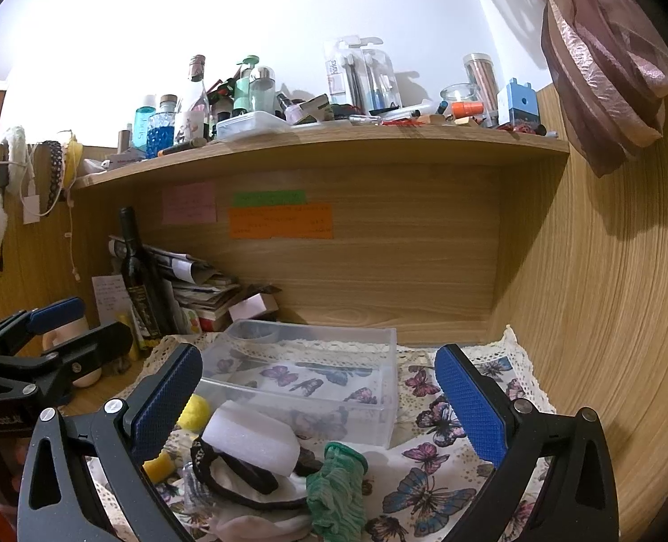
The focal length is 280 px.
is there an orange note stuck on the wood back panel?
yes, an orange one
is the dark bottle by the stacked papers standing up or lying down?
It's standing upright, leaning a little.
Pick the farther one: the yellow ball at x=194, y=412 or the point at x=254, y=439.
The yellow ball
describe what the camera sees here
Two dark gripper fingers with blue pads reach toward a cluttered wooden desk nook with a clear plastic bin, rolled-up fabrics and a butterfly-print cloth, under a shelf of bottles and small items.
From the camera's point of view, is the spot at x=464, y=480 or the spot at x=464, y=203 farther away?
The spot at x=464, y=203
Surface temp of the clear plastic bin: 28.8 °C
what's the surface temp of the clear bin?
28.8 °C
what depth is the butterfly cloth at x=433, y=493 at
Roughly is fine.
19 centimeters
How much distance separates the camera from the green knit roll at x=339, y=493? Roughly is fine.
16 centimeters
